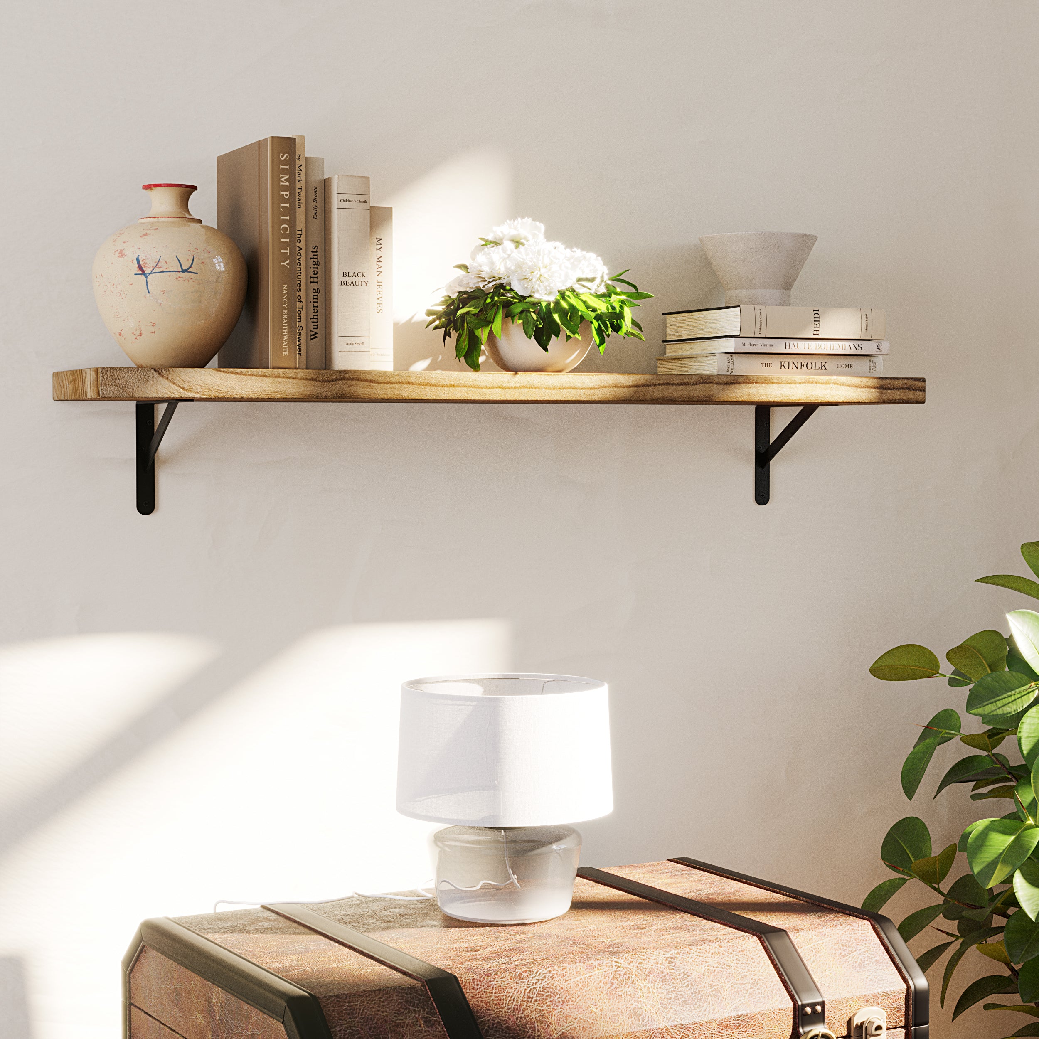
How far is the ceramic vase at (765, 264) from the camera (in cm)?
309.9
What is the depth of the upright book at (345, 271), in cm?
281.9
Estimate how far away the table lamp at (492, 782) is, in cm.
277.9
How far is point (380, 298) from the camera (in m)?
2.845
